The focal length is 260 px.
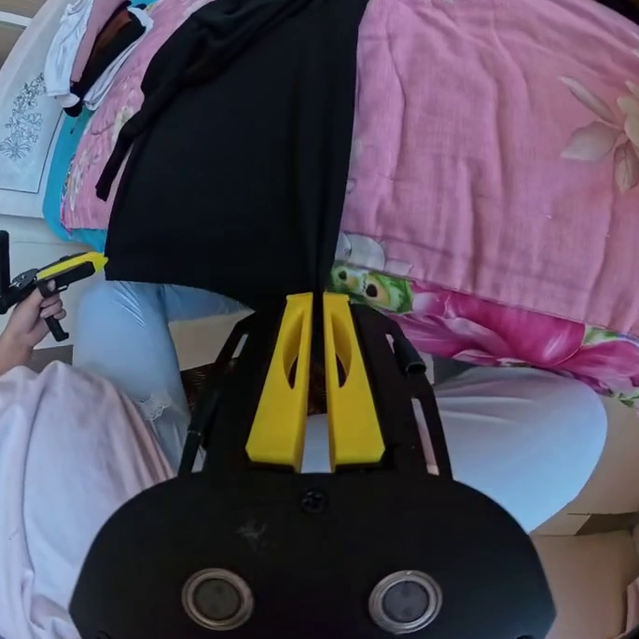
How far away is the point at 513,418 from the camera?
0.143m

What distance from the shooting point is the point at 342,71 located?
0.425 feet

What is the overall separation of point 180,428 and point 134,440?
78 mm

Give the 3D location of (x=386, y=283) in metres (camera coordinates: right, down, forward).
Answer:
(0.045, -0.024, 0.169)

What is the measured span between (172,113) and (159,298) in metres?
0.332

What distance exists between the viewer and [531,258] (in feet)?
0.381

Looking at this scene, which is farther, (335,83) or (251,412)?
(335,83)

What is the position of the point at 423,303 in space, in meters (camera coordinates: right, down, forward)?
(0.068, -0.010, 0.165)

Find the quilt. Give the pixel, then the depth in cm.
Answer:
[518, 119], 9.7 cm

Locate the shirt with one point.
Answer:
[239, 146]

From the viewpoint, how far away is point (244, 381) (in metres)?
0.078

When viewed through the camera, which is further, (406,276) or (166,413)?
(166,413)

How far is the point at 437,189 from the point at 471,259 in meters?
0.046

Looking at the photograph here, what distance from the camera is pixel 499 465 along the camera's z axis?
0.127 meters

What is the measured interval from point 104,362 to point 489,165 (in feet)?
1.472

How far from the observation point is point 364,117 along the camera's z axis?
0.141m

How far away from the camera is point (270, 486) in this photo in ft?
0.162

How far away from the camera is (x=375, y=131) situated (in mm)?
141

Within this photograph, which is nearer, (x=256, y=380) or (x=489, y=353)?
(x=256, y=380)
